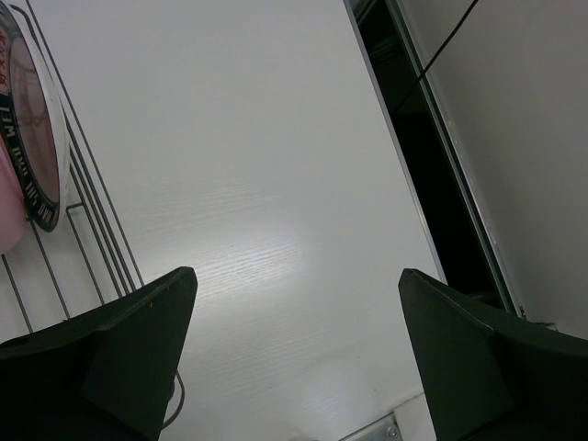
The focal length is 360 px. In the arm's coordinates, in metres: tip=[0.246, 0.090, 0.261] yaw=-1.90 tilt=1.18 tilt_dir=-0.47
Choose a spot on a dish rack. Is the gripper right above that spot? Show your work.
Dish rack: at (66, 271)
Where the gripper would land: (213, 315)
Offset right in the picture ≈ -0.148 m
Offset up in the picture ≈ 0.040 m
Picture right, in the arm's axes = (cos(yaw), sin(yaw)) = (cos(-1.90), sin(-1.90)) = (-0.323, -0.946)
Picture up, in the arm's axes = (-sin(yaw), cos(yaw)) = (0.946, -0.323)
Move = offset right * picture right + offset up * picture up = -0.148 * (-0.323, -0.946) + 0.040 * (0.946, -0.323) = (0.086, 0.127) m
Goal = tip + move = (0.246, 0.090) + (0.086, 0.127) = (0.332, 0.217) m
Distance to move = sqrt(0.086^2 + 0.127^2) = 0.153 m
Lined up (within 0.02 m)? 0.153 >= 0.02, so no
